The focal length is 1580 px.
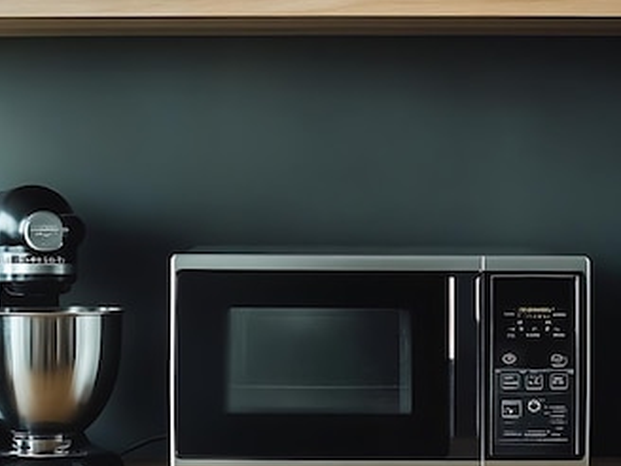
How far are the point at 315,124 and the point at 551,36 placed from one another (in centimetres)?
39

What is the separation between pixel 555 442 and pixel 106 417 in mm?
737

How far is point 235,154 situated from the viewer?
8.10 ft

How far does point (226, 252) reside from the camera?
2193mm

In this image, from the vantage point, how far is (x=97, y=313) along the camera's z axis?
216cm

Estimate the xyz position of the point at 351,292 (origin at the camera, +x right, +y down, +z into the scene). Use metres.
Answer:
(0.06, 0.08, 2.14)

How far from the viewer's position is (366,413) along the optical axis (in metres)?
2.14

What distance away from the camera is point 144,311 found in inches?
97.0

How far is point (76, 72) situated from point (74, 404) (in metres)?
0.58

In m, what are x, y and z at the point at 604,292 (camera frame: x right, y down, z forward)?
(0.46, 0.09, 2.46)

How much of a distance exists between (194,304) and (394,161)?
489 millimetres

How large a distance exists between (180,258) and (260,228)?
37 centimetres

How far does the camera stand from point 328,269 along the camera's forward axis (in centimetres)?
213

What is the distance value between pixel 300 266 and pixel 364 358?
0.16m

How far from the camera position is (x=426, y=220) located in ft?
8.09

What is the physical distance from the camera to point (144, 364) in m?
2.47

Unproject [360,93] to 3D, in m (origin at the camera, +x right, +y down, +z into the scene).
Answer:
(0.08, -0.22, 2.47)

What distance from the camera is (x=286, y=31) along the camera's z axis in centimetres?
240
